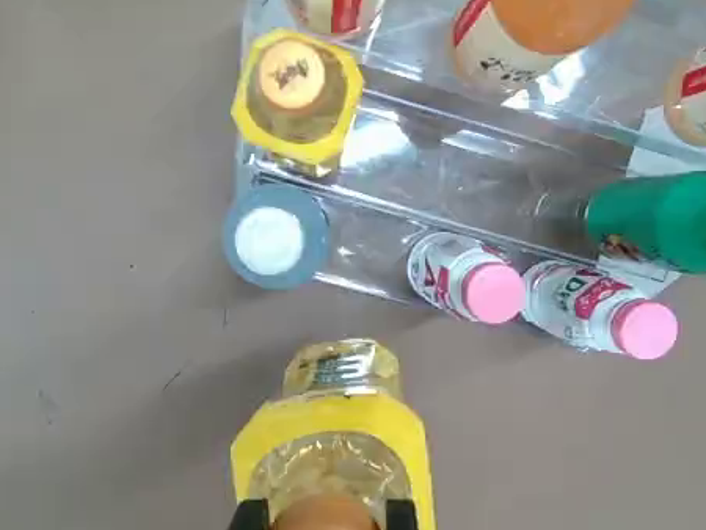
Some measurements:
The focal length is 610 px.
Find a yellow drink and give the pixel.
Answer: (327, 450)
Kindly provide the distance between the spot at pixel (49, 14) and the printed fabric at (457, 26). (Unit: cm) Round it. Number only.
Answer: no printed fabric in this image
